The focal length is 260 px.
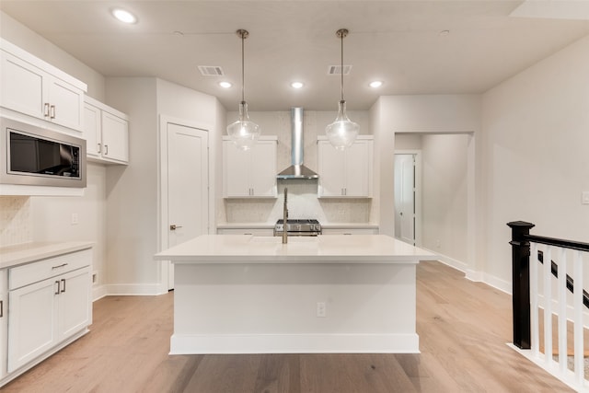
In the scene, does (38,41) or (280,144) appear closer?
(38,41)

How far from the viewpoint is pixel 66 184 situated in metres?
2.28

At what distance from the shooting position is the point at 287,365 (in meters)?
2.01

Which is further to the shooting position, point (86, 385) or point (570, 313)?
point (570, 313)

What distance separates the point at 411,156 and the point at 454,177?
4.69ft

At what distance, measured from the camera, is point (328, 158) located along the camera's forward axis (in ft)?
14.7

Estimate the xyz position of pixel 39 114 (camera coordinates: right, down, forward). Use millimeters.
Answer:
(-1989, -638, 2061)

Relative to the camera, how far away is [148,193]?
3482 mm

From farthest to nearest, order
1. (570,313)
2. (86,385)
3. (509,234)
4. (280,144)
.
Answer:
(280,144), (509,234), (570,313), (86,385)

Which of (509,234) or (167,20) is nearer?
(167,20)

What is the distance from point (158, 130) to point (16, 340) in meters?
2.52

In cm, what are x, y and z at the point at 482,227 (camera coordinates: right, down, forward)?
(284, 47, 399)

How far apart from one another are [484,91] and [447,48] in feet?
5.50

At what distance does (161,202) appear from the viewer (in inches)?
138

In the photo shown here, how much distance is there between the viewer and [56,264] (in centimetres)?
213

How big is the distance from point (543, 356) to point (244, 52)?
154 inches

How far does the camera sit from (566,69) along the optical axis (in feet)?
9.25

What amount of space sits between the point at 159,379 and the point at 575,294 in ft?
9.80

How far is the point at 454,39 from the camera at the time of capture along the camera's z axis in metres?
2.63

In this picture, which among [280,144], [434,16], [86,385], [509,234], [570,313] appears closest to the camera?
[86,385]

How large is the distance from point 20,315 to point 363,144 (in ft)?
14.3

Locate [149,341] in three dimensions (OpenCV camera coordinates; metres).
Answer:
(-1.29, 1.30, 2.36)

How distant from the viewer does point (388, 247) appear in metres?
2.20
